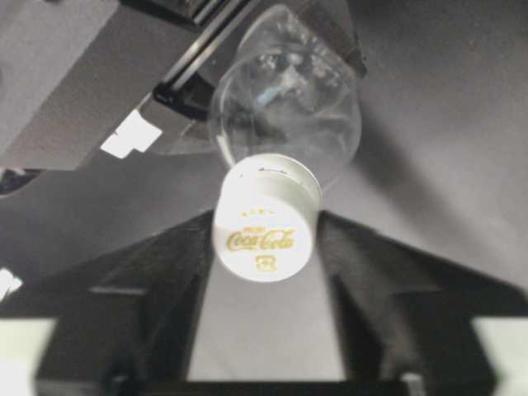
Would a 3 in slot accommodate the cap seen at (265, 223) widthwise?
Yes.
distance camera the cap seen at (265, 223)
I'd say 14.9 cm.
